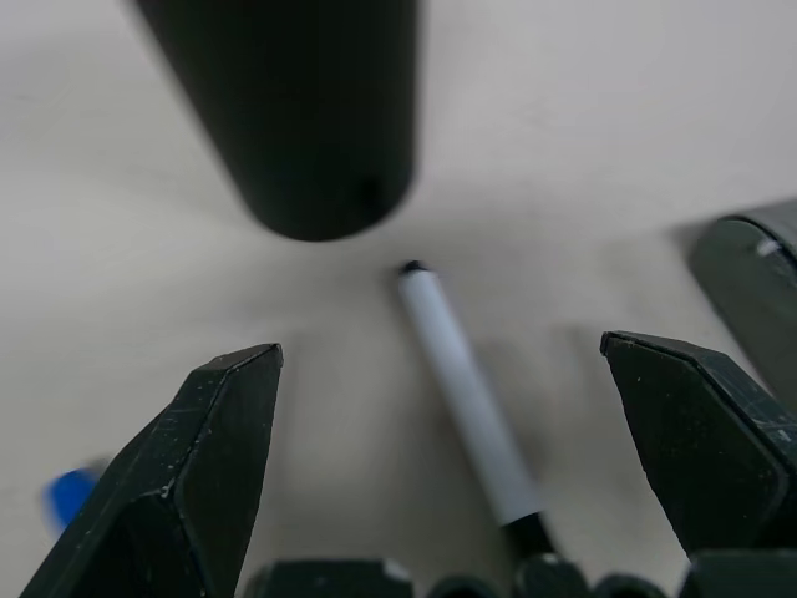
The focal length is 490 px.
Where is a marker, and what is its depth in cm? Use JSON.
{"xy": [511, 488], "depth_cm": 9.8}
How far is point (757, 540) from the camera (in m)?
0.06
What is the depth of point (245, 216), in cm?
14.0
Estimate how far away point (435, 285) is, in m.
0.12
